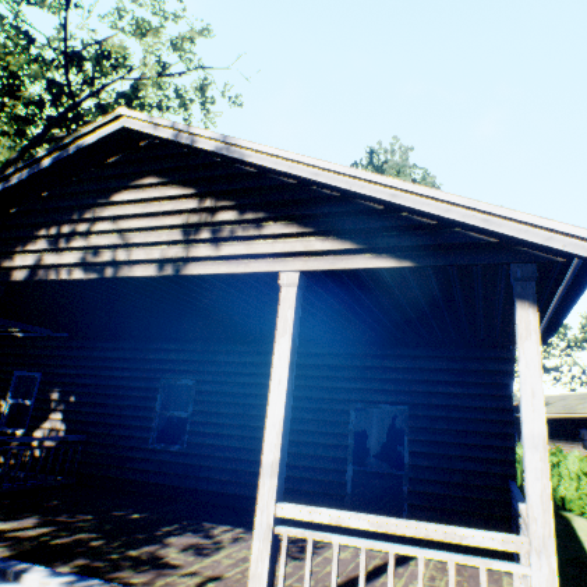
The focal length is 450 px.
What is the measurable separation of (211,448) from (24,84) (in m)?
20.0

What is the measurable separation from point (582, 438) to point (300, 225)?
35106mm

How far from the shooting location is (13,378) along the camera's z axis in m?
13.5

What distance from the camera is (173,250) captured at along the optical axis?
19.6 ft

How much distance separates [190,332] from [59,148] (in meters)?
4.74

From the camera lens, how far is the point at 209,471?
1038cm

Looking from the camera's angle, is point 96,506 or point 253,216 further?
point 96,506

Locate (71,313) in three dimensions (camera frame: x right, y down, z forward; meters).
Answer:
(-4.23, 0.35, 9.08)

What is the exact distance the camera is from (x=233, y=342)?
11034 millimetres

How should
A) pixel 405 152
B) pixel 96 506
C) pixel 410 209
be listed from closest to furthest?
pixel 410 209, pixel 96 506, pixel 405 152

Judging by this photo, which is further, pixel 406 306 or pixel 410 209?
pixel 406 306

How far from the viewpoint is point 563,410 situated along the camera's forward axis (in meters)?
32.4

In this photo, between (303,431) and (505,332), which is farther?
(303,431)

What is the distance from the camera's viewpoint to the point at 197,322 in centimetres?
891

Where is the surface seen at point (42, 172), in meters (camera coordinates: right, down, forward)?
(-3.59, -1.77, 6.72)

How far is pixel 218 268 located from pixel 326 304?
1.76 meters

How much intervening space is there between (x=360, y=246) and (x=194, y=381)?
292 inches

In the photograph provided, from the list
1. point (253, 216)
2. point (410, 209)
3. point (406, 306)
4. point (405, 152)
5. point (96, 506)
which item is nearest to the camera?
point (410, 209)

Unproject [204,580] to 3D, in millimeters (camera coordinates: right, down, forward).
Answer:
(-1023, 3373, 5581)

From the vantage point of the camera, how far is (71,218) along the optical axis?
6906mm

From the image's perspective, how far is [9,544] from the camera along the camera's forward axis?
662 cm

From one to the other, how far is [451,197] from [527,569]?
324cm

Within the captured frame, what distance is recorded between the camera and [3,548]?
21.1ft
